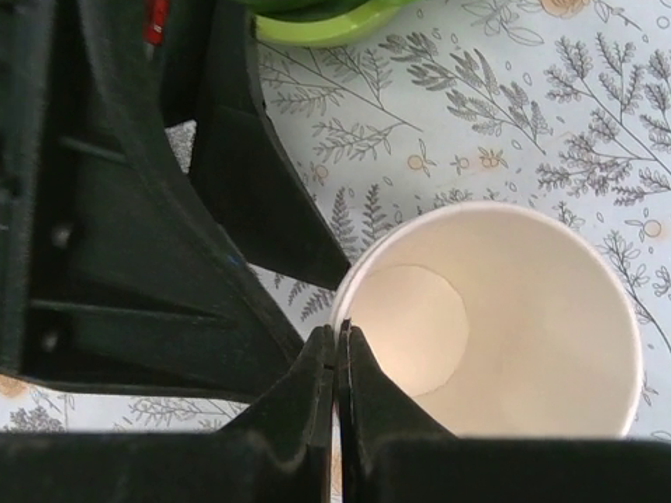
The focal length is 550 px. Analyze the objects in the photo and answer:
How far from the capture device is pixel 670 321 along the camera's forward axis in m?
0.296

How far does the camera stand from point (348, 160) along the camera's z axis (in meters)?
0.330

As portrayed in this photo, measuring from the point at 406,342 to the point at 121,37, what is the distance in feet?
0.470

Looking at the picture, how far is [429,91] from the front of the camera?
0.320 metres

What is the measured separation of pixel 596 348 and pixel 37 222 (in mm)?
154

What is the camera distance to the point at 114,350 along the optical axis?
14.6cm

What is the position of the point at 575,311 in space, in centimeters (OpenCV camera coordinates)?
(7.4, 1.9, 16.7)

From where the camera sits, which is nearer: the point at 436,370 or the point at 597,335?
the point at 597,335

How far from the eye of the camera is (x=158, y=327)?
14.3 cm

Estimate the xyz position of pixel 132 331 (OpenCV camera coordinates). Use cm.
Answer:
(-5.3, 2.1, 14.4)

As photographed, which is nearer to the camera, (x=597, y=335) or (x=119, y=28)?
(x=119, y=28)

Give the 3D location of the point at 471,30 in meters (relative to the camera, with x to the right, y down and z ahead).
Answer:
(0.077, -0.126, 0.315)

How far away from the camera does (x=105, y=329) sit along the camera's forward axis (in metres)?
0.143

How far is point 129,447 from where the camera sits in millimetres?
34

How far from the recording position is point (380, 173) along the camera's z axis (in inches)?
12.84

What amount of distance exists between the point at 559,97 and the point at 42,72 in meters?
0.273

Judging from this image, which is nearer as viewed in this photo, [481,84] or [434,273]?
[434,273]

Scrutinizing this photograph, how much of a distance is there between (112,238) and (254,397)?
5.6cm

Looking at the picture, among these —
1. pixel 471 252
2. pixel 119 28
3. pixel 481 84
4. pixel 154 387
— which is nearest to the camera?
pixel 119 28

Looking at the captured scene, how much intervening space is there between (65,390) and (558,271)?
14.2 cm

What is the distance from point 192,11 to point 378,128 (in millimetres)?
157

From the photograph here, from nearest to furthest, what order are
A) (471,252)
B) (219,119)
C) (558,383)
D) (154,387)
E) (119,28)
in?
(119,28) < (154,387) < (558,383) < (471,252) < (219,119)

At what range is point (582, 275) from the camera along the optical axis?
0.525ft
